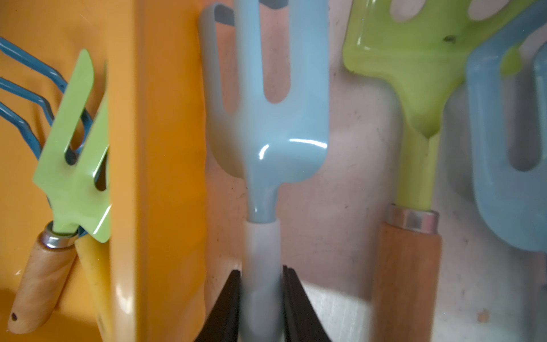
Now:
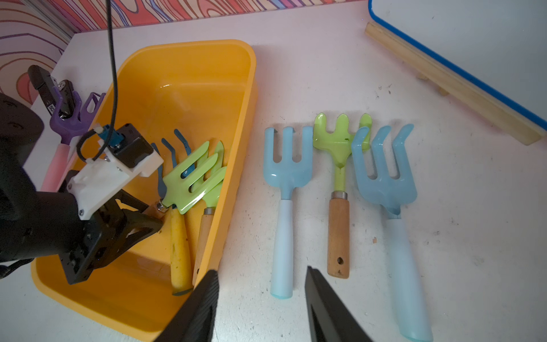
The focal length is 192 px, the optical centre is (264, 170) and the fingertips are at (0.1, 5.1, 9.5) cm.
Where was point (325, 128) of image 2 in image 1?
[389, 8]
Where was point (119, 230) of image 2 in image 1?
out of view
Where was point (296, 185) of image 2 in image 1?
[283, 179]
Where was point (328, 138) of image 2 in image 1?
[389, 38]
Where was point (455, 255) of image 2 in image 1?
out of view
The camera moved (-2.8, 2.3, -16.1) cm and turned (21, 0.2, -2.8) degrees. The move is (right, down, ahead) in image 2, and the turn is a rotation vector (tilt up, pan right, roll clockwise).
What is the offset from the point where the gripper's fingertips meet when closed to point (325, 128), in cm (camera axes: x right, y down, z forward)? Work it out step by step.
In image 1: (389, 8)
Lens distortion: small
With the camera's turn undone = (389, 8) rotated by (-21, -0.2, 2.8) degrees = (370, 108)
Parallax in x = 370 - 325 = 45 px
Pixels from centre = 370 - 264 = 106 px
Depth = (focal length * move right - pixels from centre * move ahead) / parallax = (192 * (-2.8) - 106 * (-16.1)) / 45 = (-537.6 - (-1706.6)) / 45 = 1169 / 45 = 26.0 cm
Right of the camera ~ 8.3 cm
Down from the camera ~ -5.3 cm
From the fingertips = (right, down, depth) - fingertips = (8.3, -5.3, 26.0) - (0.1, 5.1, 9.5) = (8.2, -10.4, 16.5) cm
Would the fingertips close on that exact spot? no
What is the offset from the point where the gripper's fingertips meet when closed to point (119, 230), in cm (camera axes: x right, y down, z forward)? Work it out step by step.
In image 1: out of view, so can't triangulate
Depth by eye ~ 22.1 cm
Right of the camera ~ -16.7 cm
Down from the camera ~ 6.4 cm
From the fingertips = (right, down, depth) - fingertips = (-16.7, 6.4, 22.1) - (0.1, 5.1, 9.5) = (-16.8, 1.3, 12.6) cm
Would the fingertips close on that exact spot? no
